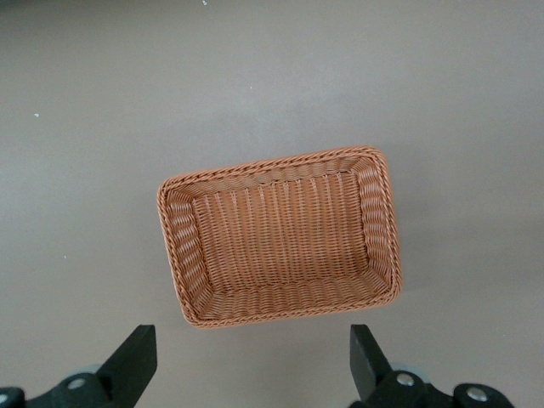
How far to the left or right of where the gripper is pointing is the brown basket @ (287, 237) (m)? 0.031 meters right
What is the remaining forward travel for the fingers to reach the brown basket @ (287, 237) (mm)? 383 millimeters
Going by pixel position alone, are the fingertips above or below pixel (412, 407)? above
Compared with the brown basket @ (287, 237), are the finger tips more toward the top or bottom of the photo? bottom
